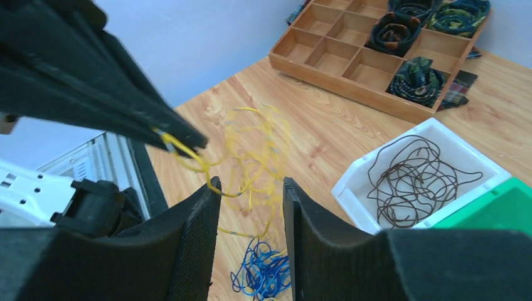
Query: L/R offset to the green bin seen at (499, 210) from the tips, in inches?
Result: 12.3 in right or so.
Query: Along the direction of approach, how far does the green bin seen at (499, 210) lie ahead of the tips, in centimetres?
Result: 8.4 cm more.
